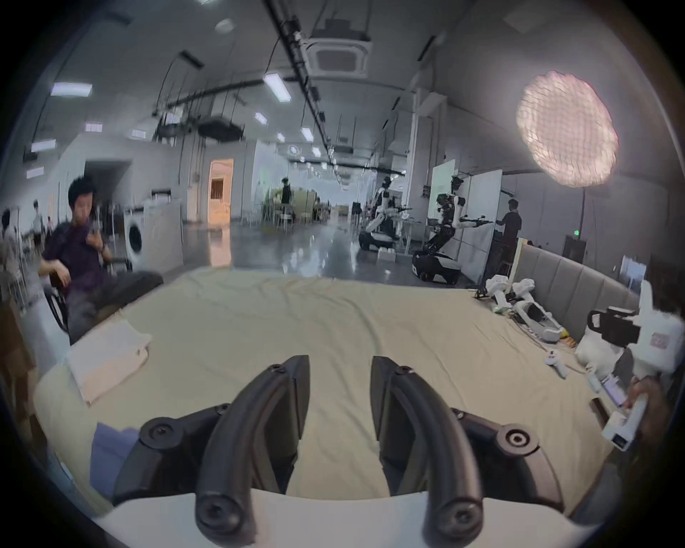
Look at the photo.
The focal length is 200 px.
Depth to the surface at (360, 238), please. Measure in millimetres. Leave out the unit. 4058
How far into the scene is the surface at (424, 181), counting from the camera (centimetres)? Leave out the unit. 524.8
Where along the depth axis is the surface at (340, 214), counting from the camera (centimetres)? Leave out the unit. 664.2
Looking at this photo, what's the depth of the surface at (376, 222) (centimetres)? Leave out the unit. 395.9
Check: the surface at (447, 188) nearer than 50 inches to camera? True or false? False.
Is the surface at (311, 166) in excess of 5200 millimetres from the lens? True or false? True.
